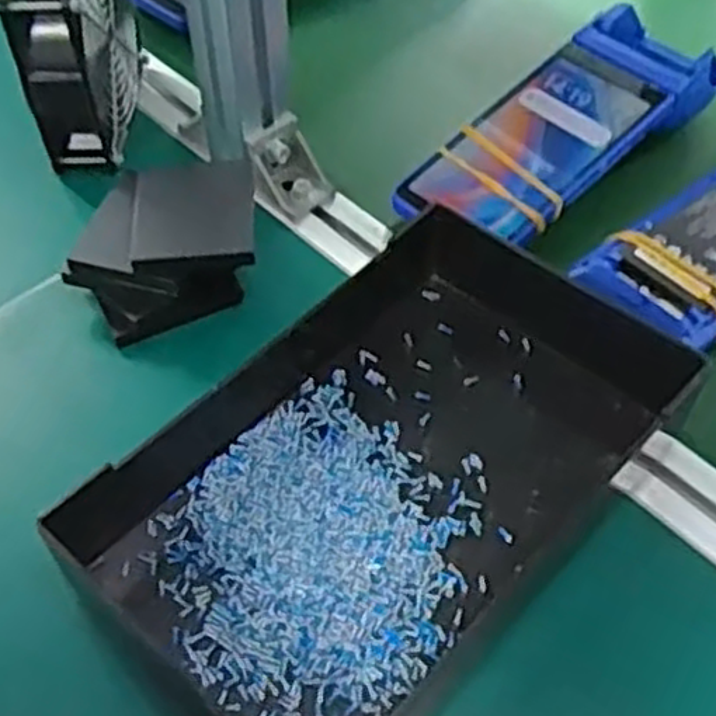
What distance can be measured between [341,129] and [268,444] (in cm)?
44.3

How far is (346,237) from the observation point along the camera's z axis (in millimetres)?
586

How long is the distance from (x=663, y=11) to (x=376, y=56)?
23.5cm

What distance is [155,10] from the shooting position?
0.747 m

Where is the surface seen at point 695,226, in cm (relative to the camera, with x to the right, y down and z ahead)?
(18.5, -7.2, 53.6)

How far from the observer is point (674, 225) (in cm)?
53.9

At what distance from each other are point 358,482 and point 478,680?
0.103 m

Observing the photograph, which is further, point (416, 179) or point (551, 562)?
point (416, 179)

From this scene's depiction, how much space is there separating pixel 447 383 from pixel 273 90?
8.10 inches

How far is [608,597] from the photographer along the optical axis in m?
0.422

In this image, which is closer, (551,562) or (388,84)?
(551,562)

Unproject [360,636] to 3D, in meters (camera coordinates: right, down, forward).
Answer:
(0.001, 0.116, 0.400)

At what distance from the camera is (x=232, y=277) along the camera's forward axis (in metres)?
0.517

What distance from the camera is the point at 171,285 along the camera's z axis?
1.625ft

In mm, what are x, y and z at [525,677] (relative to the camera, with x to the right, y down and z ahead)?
(70, 133, 400)

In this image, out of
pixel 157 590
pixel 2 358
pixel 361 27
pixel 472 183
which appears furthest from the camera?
pixel 361 27

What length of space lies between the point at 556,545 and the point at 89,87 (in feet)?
1.177

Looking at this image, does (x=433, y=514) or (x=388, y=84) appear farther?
(x=388, y=84)

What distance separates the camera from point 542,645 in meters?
0.408

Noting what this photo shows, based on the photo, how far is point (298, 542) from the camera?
16.76 inches

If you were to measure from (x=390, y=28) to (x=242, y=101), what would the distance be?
1.105ft

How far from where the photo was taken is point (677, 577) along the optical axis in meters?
0.429

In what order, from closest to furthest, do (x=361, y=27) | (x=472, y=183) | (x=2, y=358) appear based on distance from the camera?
(x=2, y=358) < (x=472, y=183) < (x=361, y=27)
